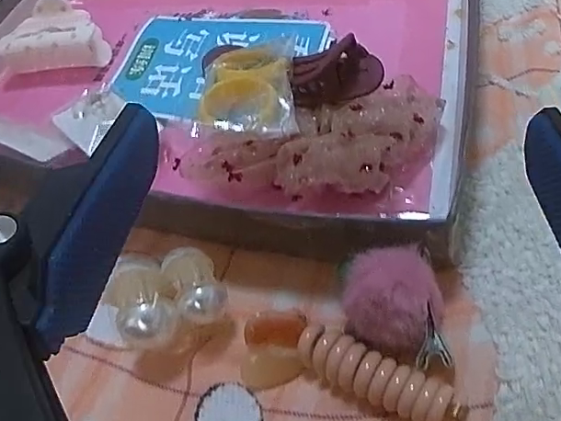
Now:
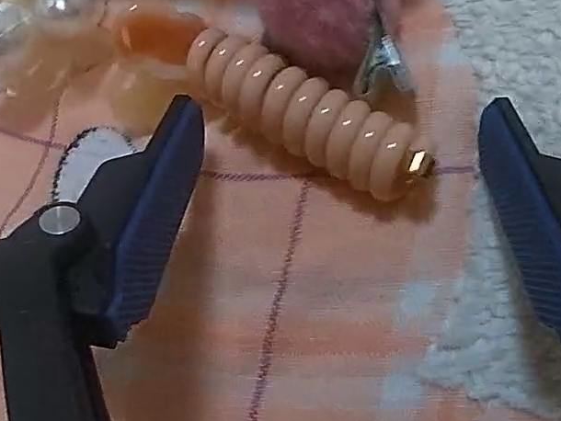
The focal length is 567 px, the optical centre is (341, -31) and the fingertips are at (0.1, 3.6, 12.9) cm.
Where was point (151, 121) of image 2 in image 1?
[268, 380]
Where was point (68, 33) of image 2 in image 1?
[203, 321]
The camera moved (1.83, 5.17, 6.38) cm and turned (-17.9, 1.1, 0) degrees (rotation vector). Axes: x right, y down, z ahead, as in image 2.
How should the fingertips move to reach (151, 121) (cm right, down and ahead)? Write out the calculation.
Same point in image 1: (268, 380)
Lens distortion: large, but it mostly cancels out here
Without the rotation = (268, 380) rotated by (17.9, -1.1, 0) degrees = (269, 154)
Disparity in x = 269 - 151 = 118 px
Pixels from centre = 269 - 341 = -72 px
Depth = (focal length · move right - pixels from centre · move ahead) / disparity = (567 · 1.83 - (-72) · 6.38) / 118 = (1037.61 - (-459.36)) / 118 = 1496.97 / 118 = 12.7 cm
Right of the camera ≈ -4.6 cm
Down from the camera ≈ 3.7 cm
From the fingertips = (right, down, depth) - fingertips = (-4.6, 3.7, 12.7) - (0.1, 3.6, 12.9) = (-4.7, 0.1, -0.2) cm
Between the fingers? maybe
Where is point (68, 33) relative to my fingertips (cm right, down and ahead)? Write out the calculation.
Same point in image 1: (203, 321)
Lens distortion: large, but it mostly cancels out here
Without the rotation = (203, 321) rotated by (17.9, -1.1, 0) degrees = (209, 111)
Disparity in x = 209 - 68 = 141 px
Pixels from centre = 209 - 341 = -132 px
Depth = (focal length · move right - pixels from centre · move ahead) / disparity = (567 · 1.83 - (-132) · 6.38) / 141 = (1037.61 - (-842.16)) / 141 = 1879.77 / 141 = 13.3 cm
Right of the camera ≈ -7.0 cm
Down from the camera ≈ 1.7 cm
From the fingertips = (right, down, depth) - fingertips = (-7.0, 1.7, 13.3) - (0.1, 3.6, 12.9) = (-7.1, -1.9, 0.4) cm
Between the fingers? no
